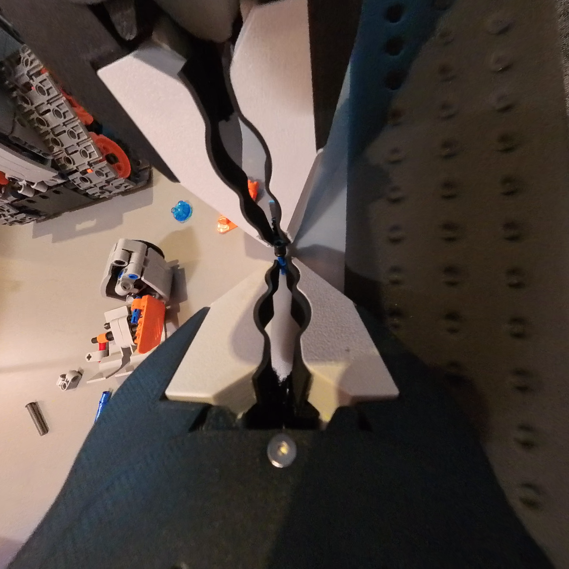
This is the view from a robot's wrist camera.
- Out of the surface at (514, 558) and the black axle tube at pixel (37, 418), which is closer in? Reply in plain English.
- I'd say the surface at (514, 558).
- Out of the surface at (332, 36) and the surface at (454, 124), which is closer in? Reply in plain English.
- I'd say the surface at (332, 36).
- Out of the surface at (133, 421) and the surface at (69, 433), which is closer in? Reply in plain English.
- I'd say the surface at (133, 421).
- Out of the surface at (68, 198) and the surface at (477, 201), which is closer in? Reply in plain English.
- I'd say the surface at (477, 201).
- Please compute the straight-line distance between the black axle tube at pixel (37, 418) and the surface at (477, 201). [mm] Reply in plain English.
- Looks like 349 mm.
